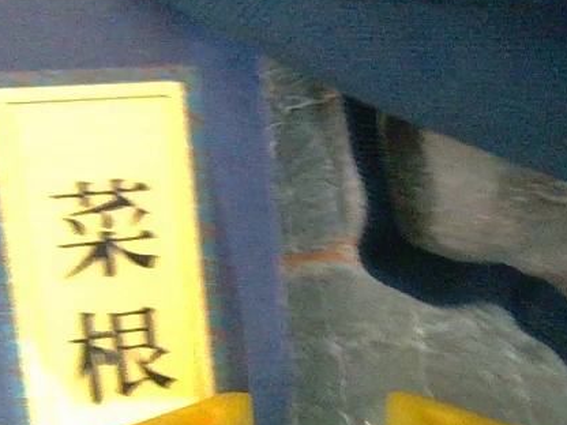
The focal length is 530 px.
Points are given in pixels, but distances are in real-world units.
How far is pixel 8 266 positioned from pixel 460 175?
0.263 feet

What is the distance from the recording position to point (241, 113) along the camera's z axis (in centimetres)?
9.7

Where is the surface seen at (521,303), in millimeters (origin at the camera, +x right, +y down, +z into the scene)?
(42, 16, 91)

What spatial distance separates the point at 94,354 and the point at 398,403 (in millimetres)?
52

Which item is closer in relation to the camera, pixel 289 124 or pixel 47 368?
pixel 47 368

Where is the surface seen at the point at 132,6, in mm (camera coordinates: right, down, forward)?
(-26, -35, 93)

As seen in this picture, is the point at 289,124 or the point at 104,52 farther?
the point at 289,124

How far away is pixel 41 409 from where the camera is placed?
3.62 inches

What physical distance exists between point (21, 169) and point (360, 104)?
0.203 ft

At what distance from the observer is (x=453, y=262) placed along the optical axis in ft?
0.323

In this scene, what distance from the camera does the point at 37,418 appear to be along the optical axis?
9.2 cm

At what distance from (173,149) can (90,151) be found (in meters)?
0.014

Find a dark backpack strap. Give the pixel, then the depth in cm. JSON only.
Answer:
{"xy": [477, 290], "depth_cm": 9.4}

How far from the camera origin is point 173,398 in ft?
0.315

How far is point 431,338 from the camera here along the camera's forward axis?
0.102 metres

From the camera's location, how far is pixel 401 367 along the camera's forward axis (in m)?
0.105

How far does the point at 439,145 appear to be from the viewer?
0.325 ft
